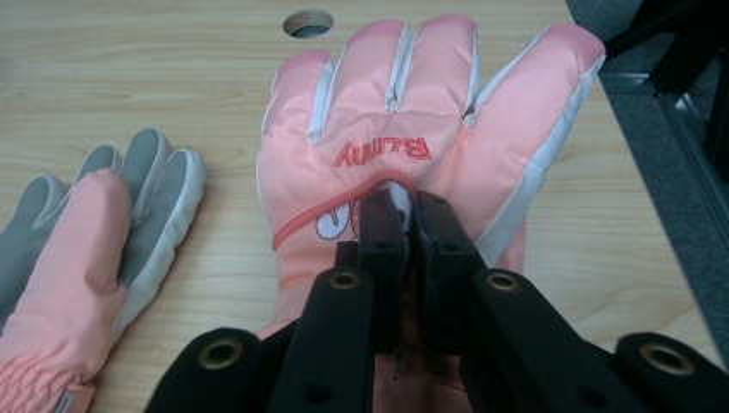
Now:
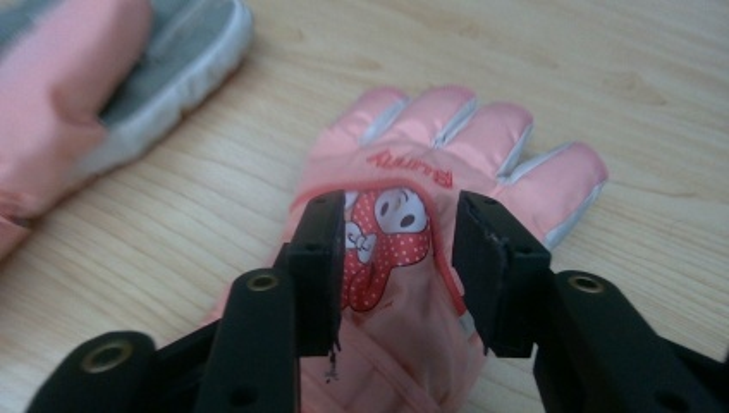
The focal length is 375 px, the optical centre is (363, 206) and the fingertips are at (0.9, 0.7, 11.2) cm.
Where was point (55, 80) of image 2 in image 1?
[87, 268]
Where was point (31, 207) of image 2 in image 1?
[93, 369]
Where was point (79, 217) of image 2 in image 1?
[127, 362]
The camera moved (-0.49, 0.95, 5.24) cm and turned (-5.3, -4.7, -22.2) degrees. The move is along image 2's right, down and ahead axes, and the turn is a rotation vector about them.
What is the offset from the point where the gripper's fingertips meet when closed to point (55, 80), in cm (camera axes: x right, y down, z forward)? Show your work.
Match in image 1: (87, 268)
Lens distortion: small
Corrected for the turn = (87, 268) rotated by (5.3, 4.7, 22.2) degrees = (134, 134)
Shift in x = 134 − 55 = 79 px
Pixels from centre = 134 − 363 = -229 px
Depth = (focal length × move right − pixels from centre × move ahead) ÷ shift = (375 × (-0.49) − (-229) × 5.24) ÷ 79 = (-183.75 − (-1199.96)) ÷ 79 = 1016.21 ÷ 79 = 12.9 cm
Right of the camera = (x − centre x) × depth ÷ focal length = (55 − 363) × 12.9 ÷ 375 = -10.6 cm
Down from the camera = (y − centre y) × depth ÷ focal length = (80 − 206) × 12.9 ÷ 375 = -4.3 cm
From the fingertips = (right, down, depth) − fingertips = (-10.6, -4.3, 12.9) − (0.9, 0.7, 11.2) = (-11.5, -5.0, 1.7) cm
Between the fingers? no
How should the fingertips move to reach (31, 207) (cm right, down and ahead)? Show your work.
Match in image 1: (93, 369)
Lens distortion: small
Corrected for the turn = (93, 369) rotated by (5.3, 4.7, 22.2) degrees = (111, 224)
Shift in x = 111 − 31 = 80 px
Pixels from centre = 111 − 363 = -252 px
Depth = (focal length × move right − pixels from centre × move ahead) ÷ shift = (375 × (-0.49) − (-252) × 5.24) ÷ 80 = (-183.75 − (-1320.48)) ÷ 80 = 1136.73 ÷ 80 = 14.2 cm
Right of the camera = (x − centre x) × depth ÷ focal length = (31 − 363) × 14.2 ÷ 375 = -12.6 cm
Down from the camera = (y − centre y) × depth ÷ focal length = (207 − 206) × 14.2 ÷ 375 = 0.0 cm
From the fingertips = (right, down, depth) − fingertips = (-12.6, 0.0, 14.2) − (0.9, 0.7, 11.2) = (-13.5, -0.7, 3.0) cm
Between the fingers? no
